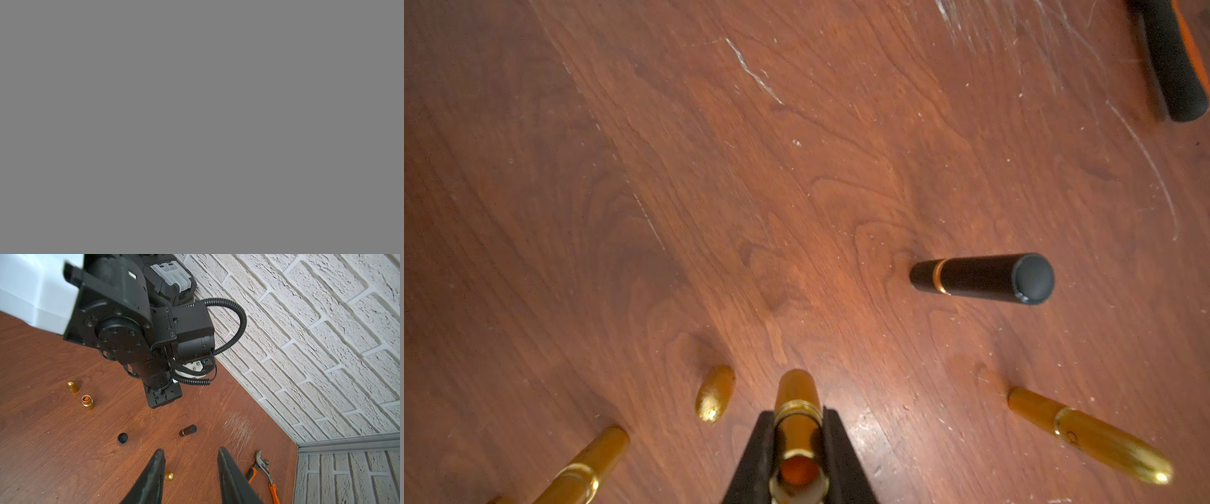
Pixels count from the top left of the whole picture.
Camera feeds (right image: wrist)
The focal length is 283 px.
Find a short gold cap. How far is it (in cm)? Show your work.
Position in the image: (717, 393)
Edges: (700, 387), (730, 398)
Size in the image = √((730 − 700)² + (398 − 387)²) = 32 px
Actual size ≈ 1.6 cm
Depth = focal length × actual size ÷ size in the image = 283 × 1.6 ÷ 32 = 14.2 cm
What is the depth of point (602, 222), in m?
0.172
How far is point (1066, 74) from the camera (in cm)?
21.7
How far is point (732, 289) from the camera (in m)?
0.180
